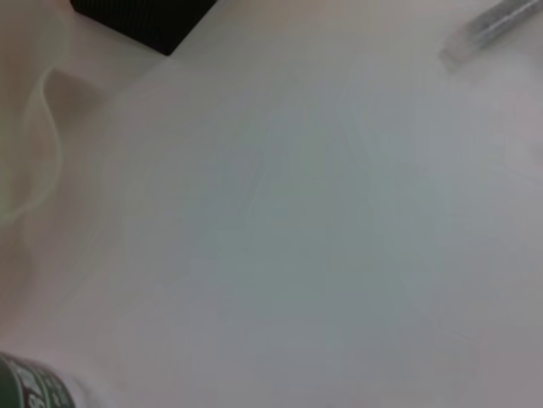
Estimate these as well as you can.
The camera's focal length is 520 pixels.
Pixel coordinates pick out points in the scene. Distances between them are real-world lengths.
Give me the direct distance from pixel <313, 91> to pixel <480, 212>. 4.0 inches
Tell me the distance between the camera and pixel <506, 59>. 10.7 inches
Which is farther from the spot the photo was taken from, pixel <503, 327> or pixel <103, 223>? pixel <103, 223>
